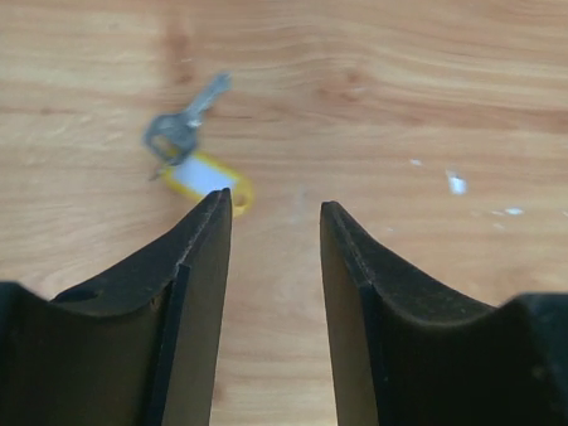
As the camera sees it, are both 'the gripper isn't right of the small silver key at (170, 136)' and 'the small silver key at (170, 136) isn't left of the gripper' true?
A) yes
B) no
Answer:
B
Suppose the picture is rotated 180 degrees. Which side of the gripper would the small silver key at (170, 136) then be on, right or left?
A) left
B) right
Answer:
B
